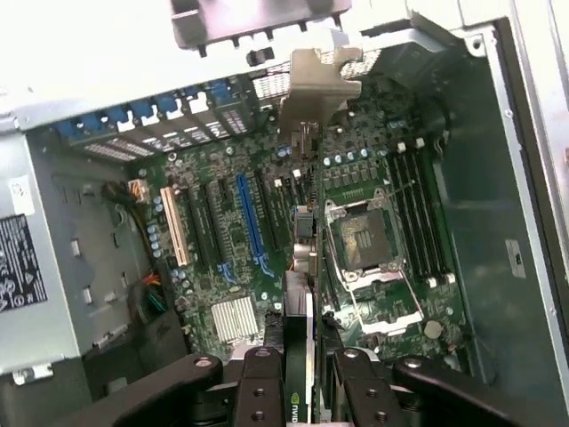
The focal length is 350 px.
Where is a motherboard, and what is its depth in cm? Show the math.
Position in the image: (220, 200)
Opposite edges: (175, 293), (439, 204)
Span in pixels = √((439 - 175)² + (293 - 204)²) = 279 px
Actual span ≈ 30.7 cm
Distance = focal length × actual span / span in pixels = 350 × 30.7 / 279 = 38.5 cm
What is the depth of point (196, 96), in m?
0.276
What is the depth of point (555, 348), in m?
0.236
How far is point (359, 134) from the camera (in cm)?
38.2
